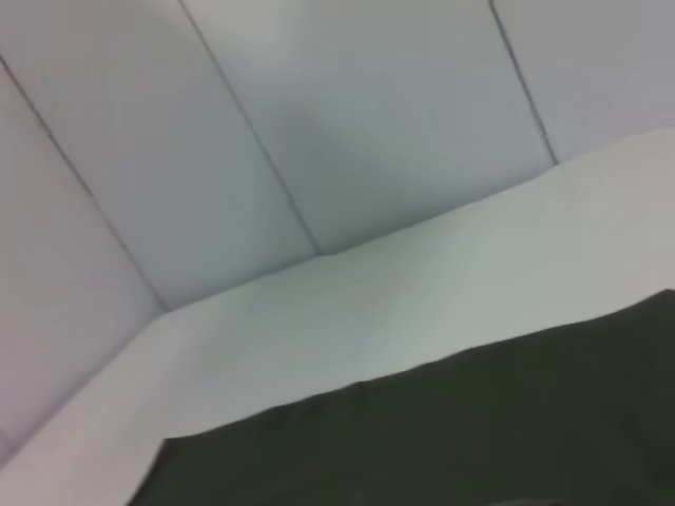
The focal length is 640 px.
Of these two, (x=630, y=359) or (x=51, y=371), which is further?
(x=51, y=371)

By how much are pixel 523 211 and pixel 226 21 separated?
0.485 m

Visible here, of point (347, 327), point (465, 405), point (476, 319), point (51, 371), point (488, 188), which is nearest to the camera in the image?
point (465, 405)

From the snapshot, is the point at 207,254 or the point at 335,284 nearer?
the point at 335,284

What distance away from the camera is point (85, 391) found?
3.423 feet

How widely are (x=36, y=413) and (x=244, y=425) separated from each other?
20.57 inches

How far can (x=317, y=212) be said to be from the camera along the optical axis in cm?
100.7

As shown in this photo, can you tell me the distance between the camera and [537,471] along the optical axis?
1.292ft

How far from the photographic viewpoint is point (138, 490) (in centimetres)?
63.5

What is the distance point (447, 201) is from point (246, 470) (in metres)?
0.511

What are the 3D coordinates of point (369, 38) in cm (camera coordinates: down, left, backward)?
(-28.8, -3.5, -84.6)

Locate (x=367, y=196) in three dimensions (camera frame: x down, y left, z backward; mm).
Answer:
(-91, -37, -965)

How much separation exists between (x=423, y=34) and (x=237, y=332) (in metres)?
0.481

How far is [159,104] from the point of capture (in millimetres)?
1005

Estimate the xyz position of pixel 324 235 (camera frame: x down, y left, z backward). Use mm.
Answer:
(-34, 31, -1025)

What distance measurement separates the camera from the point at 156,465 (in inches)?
26.15

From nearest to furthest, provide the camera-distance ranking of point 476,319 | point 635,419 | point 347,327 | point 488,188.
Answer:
point 635,419, point 476,319, point 347,327, point 488,188

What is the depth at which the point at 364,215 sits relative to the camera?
983 millimetres

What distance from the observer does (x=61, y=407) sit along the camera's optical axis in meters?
1.036

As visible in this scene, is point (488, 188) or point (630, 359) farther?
point (488, 188)

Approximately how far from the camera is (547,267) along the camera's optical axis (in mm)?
630

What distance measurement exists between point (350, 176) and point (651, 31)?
0.429 metres

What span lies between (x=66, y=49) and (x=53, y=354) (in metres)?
0.488
